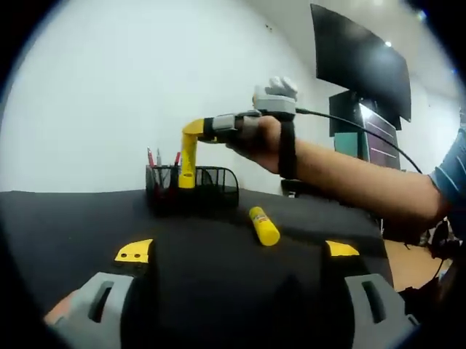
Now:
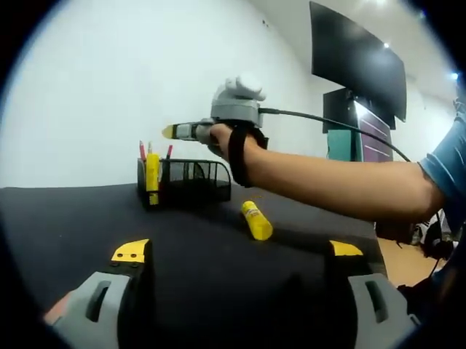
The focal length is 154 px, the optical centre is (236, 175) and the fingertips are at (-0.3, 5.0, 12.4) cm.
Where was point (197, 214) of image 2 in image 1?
[205, 219]
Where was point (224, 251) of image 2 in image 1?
[231, 255]
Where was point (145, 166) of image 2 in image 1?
[153, 173]
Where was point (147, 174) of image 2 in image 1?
[156, 180]
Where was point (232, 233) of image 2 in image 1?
[239, 238]
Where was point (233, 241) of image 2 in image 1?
[240, 246]
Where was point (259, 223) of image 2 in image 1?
[266, 229]
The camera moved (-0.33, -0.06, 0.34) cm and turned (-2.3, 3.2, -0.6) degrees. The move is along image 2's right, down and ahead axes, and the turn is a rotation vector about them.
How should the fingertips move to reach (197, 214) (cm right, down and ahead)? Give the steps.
Match in image 1: (205, 219)
Lens distortion: small
Without the rotation = (205, 219) rotated by (2.3, -3.2, 0.6) degrees = (196, 213)
Disparity in x = 196 - 197 = -1 px, too small to triangulate
Depth by eye: about 28.8 cm
Right of the camera: about -7.5 cm
Down from the camera: about 7.6 cm
Offset = (right, down, depth) - fingertips = (-7.5, 7.6, 28.8) - (-0.3, 5.0, 12.4) = (-7.2, 2.6, 16.4) cm
Between the fingers? no
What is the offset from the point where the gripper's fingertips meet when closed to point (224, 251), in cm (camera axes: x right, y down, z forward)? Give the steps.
Match in image 1: (231, 255)
Lens distortion: small
Without the rotation = (231, 255) rotated by (2.3, -3.2, 0.6) degrees = (222, 247)
Disparity in y = 247 - 251 = -4 px, too small to triangulate
Depth by eye: about 17.2 cm
Right of the camera: about -1.4 cm
Down from the camera: about 9.3 cm
Offset = (right, down, depth) - fingertips = (-1.4, 9.3, 17.2) - (-0.3, 5.0, 12.4) = (-1.1, 4.3, 4.8) cm
Between the fingers? no
